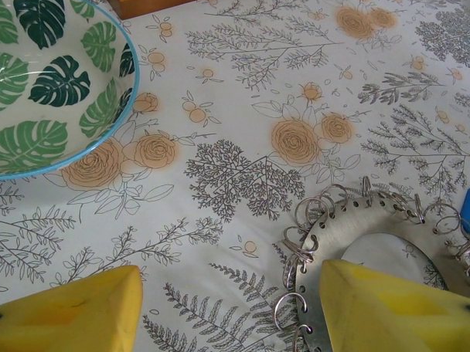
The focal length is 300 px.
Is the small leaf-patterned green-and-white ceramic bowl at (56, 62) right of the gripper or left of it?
left
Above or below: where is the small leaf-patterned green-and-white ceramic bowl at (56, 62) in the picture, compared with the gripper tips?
above
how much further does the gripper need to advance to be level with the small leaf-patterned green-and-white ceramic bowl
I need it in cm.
14.0 cm
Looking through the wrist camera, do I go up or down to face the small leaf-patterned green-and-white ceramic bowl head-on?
up
